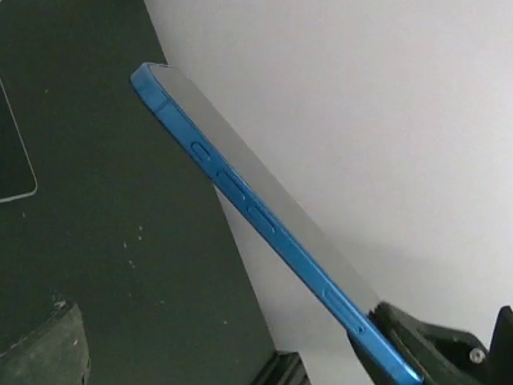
[INFO] tip-to-blue-edged phone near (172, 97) offset: 3.6 centimeters to the left, 2.3 centimeters up, 7.5 centimeters forward.
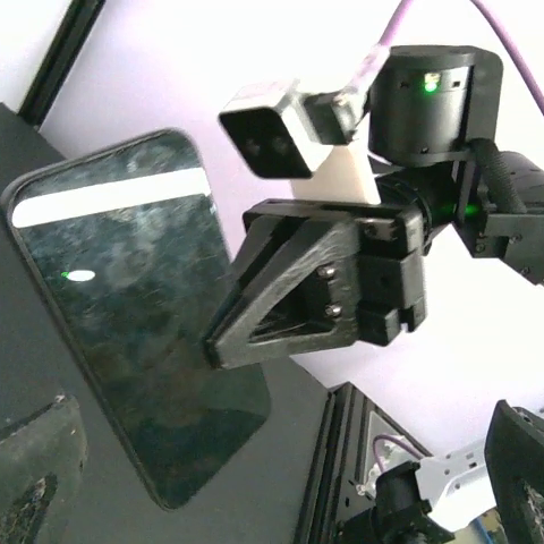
[INFO] tip-to-black phone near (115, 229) offset: 5.8 centimeters to the left, 2.1 centimeters up, 6.7 centimeters forward.
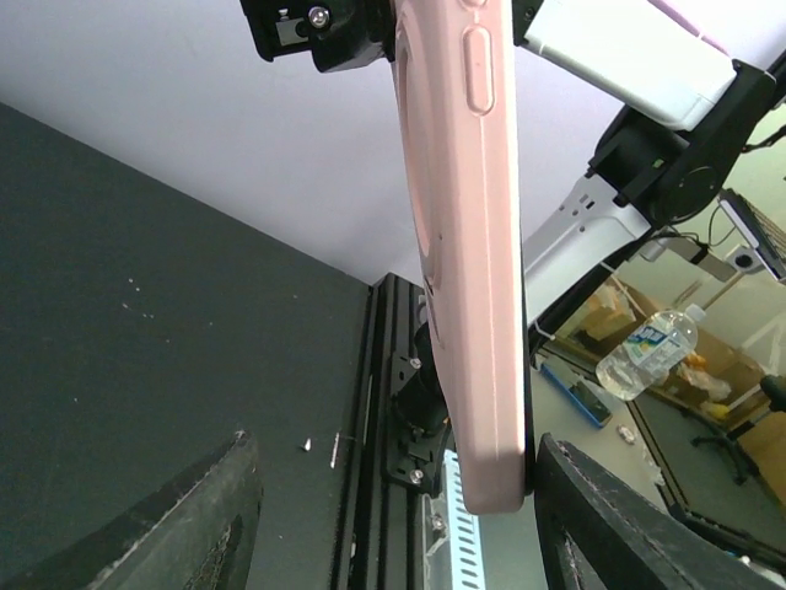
[INFO] tip-to-pink phone case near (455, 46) offset: 0.8 centimeters to the right, 7.4 centimeters up, 0.8 centimeters forward.
